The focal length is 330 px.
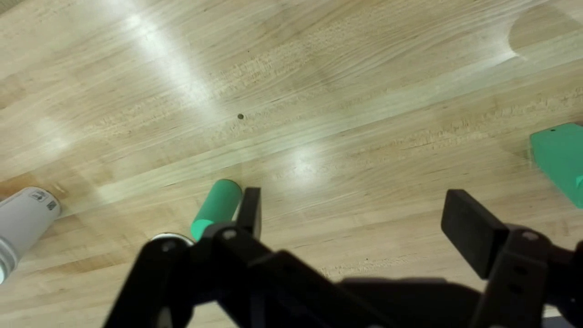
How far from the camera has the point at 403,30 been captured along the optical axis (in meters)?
0.302

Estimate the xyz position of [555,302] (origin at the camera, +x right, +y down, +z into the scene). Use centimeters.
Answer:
(9.0, 4.7, 11.4)

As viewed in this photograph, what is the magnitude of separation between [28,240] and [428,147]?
49.1 cm

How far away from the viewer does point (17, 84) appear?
1.241 feet

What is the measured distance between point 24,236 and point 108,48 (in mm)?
259

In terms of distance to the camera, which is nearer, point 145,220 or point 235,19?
point 235,19

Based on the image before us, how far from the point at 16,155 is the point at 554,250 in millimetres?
551

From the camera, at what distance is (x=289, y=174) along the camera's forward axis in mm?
396

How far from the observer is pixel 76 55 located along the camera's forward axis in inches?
13.85

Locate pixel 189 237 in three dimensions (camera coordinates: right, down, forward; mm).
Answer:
(-145, 104, 473)

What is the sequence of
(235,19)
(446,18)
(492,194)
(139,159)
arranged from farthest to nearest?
1. (139,159)
2. (492,194)
3. (235,19)
4. (446,18)

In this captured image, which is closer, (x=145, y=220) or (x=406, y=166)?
(x=406, y=166)

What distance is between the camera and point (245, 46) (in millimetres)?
326

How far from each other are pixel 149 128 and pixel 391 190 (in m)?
0.290

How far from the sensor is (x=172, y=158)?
0.405m

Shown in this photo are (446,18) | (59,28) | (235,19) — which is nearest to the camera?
(446,18)

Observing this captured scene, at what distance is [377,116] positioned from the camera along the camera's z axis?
13.65 inches

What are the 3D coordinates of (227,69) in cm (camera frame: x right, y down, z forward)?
(-6.6, -9.7, 34.0)

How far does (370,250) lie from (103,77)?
37.8 cm

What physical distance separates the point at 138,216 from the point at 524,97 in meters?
0.477

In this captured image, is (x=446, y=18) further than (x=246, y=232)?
Yes

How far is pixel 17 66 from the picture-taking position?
366 mm

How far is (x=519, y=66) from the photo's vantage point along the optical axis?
0.996 feet
